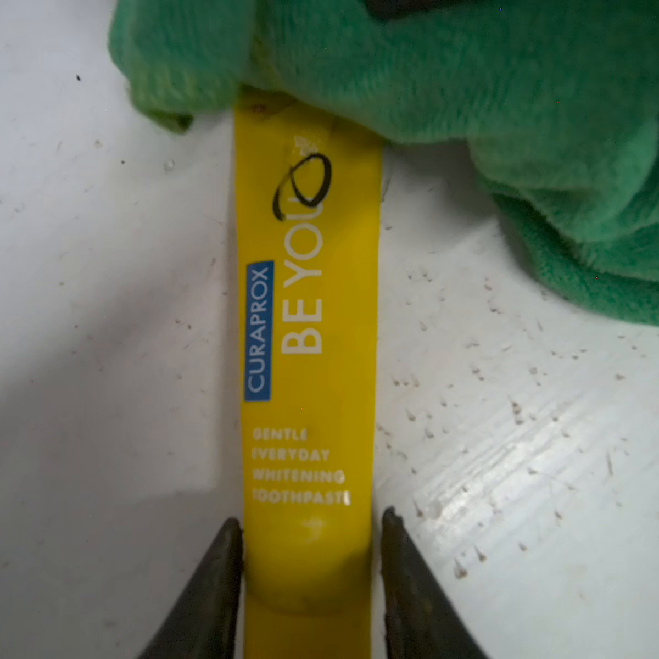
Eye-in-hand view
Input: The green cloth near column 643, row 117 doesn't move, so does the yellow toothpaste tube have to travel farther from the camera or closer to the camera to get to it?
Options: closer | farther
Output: closer
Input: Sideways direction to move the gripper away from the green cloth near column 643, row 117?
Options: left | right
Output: left
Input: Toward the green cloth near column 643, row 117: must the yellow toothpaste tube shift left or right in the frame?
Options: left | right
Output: right
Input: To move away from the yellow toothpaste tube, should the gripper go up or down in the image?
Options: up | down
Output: down
